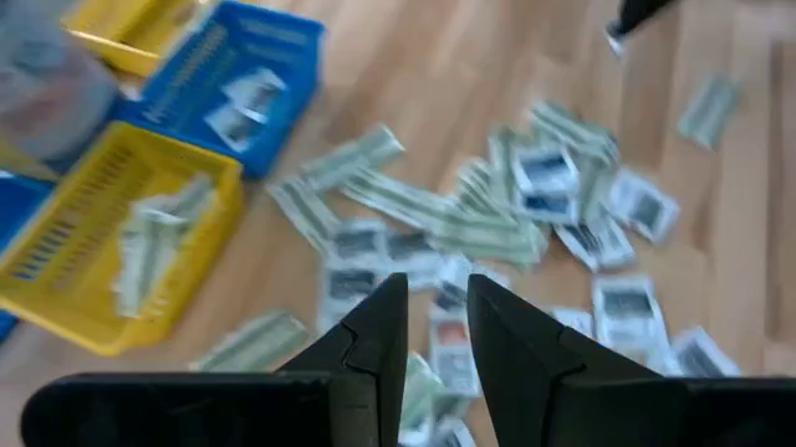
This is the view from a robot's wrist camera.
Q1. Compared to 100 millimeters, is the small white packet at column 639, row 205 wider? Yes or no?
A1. no

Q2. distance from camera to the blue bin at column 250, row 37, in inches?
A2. 15.5 inches from the camera.

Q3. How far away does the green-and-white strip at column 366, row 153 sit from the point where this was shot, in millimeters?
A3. 365 millimeters.

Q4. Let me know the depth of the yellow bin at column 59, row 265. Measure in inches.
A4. Depth: 11.7 inches.

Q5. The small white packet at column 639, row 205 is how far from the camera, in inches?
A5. Estimated at 13.3 inches.

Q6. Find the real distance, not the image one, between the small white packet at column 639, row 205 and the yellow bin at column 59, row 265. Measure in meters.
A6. Somewhere around 0.462 meters.

